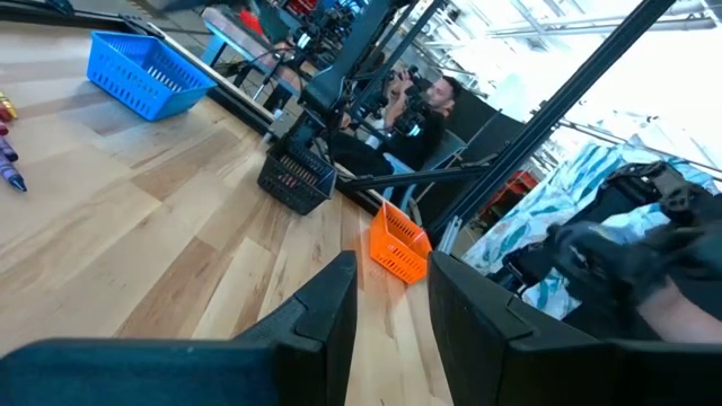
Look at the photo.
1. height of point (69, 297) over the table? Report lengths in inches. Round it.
It's 0 inches up.
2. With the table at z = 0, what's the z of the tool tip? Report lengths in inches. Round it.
The tips are 8 inches up.
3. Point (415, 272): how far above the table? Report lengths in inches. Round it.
Its height is 1 inch.
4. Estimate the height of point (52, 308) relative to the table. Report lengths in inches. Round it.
It's 0 inches up.
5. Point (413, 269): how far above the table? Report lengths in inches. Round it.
It's 1 inch up.
